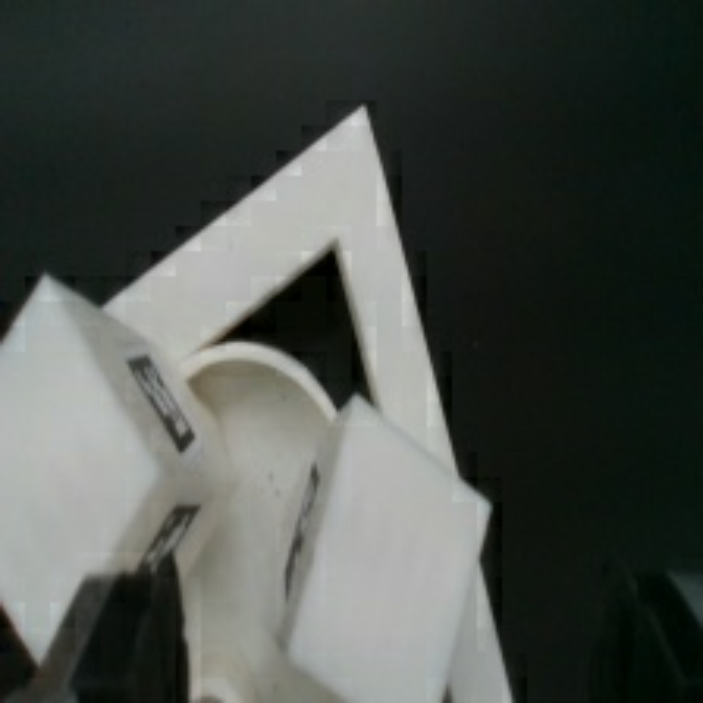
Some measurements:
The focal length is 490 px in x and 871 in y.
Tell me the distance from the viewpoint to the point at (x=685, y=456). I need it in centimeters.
approximately 22.2 cm

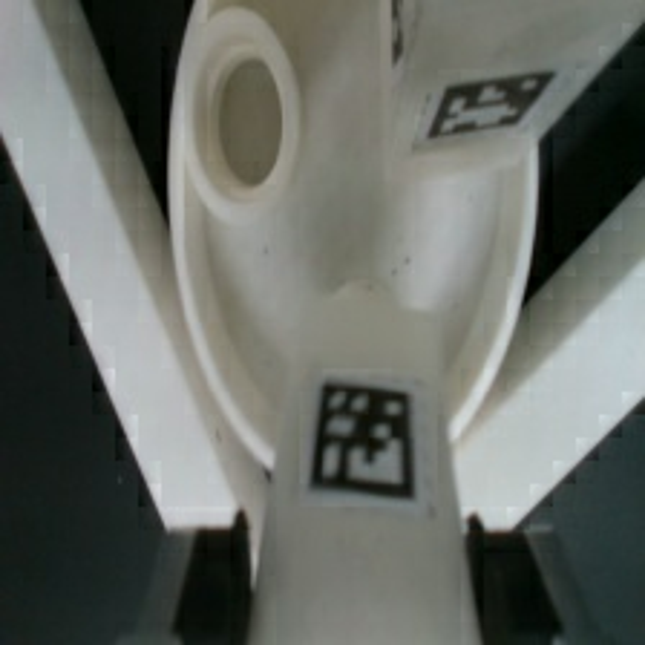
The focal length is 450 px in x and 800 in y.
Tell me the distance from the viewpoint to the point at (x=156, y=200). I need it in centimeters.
approximately 15.2 cm

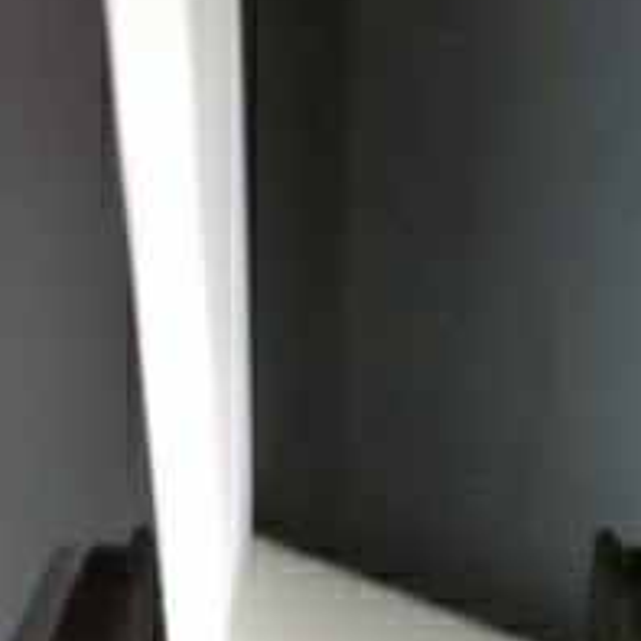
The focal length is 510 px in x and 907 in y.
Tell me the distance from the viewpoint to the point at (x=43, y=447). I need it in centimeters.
approximately 21.8 cm

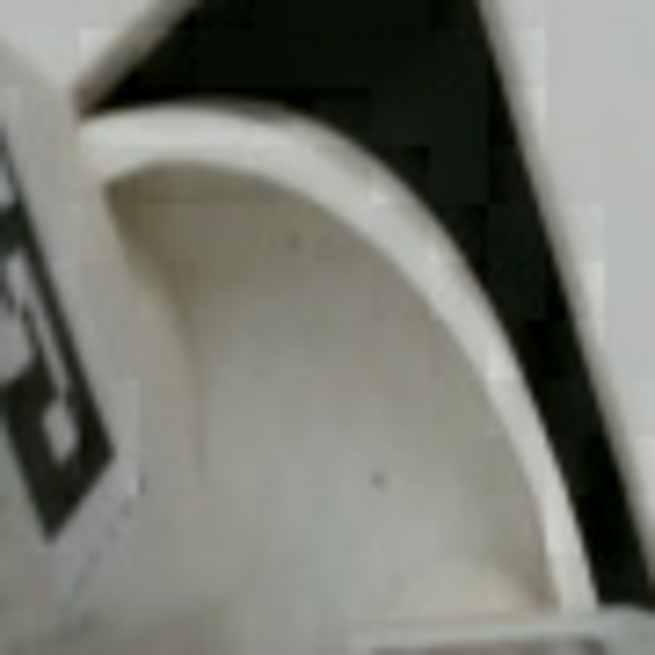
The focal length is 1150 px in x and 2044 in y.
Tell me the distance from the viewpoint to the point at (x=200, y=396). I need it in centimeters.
approximately 14.4 cm

